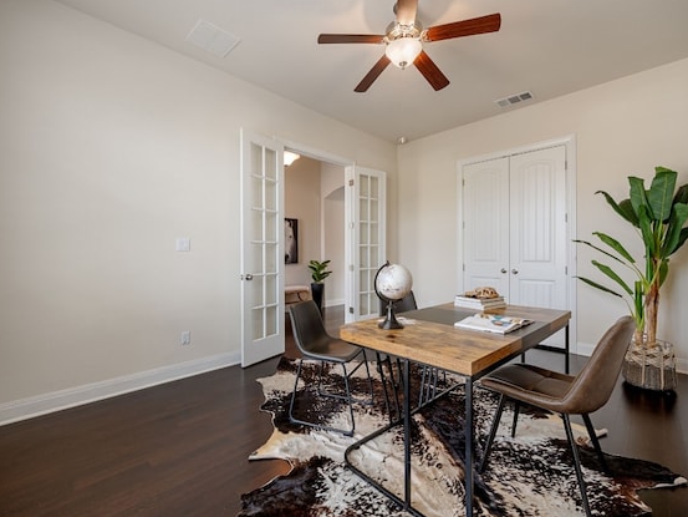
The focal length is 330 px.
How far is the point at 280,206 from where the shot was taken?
3.69 m

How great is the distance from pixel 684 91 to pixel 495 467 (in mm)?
3899

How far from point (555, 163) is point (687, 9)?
161 centimetres

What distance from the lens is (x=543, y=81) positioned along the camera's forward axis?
353 cm

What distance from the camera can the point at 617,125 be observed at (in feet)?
11.7

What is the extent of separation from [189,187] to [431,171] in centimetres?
355

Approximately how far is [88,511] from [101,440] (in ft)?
2.14

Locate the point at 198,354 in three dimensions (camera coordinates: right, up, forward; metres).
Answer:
(-1.42, -0.93, 3.13)

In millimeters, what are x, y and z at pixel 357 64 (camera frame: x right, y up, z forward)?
(125, 1862, 3122)

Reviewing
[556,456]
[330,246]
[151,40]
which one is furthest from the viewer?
[330,246]

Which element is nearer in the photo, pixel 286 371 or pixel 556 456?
pixel 556 456

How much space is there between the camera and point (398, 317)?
2.09 metres

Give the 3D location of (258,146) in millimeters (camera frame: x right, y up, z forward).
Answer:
(-925, 1200, 3453)

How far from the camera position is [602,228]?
366 cm

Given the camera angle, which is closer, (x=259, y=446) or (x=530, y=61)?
(x=259, y=446)

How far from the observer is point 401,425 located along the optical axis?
7.07ft

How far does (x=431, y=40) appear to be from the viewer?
2221 mm

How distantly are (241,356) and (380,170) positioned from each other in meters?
3.47

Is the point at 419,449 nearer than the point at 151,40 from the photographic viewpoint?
Yes

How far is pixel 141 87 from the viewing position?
2.75m

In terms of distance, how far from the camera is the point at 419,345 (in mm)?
1425

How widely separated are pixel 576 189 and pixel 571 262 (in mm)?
825

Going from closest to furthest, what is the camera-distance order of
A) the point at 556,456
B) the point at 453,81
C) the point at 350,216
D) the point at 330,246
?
the point at 556,456 < the point at 453,81 < the point at 350,216 < the point at 330,246
